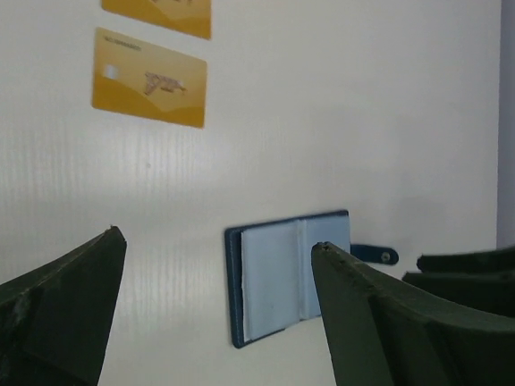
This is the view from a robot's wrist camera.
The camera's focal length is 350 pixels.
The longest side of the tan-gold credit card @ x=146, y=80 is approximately eight centimetres.
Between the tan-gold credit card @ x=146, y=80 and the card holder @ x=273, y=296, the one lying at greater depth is the card holder.
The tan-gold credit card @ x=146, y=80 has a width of five centimetres.
